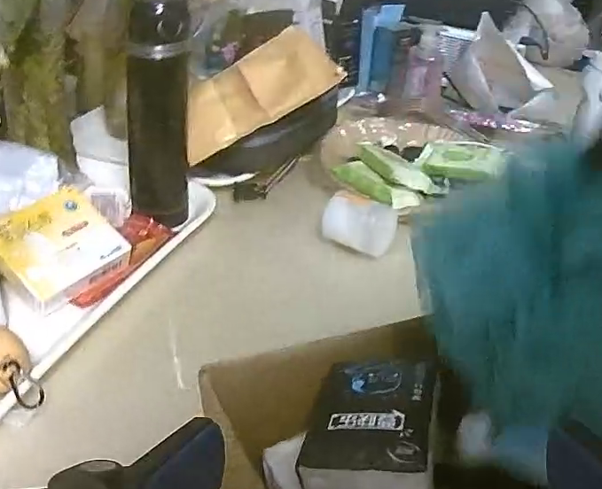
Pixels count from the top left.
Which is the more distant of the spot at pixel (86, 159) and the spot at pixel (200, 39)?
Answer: The spot at pixel (200, 39).
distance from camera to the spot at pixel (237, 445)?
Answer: 24.9cm.
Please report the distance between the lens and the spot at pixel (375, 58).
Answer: 101.5cm.
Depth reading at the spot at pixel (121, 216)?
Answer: 67.8cm.
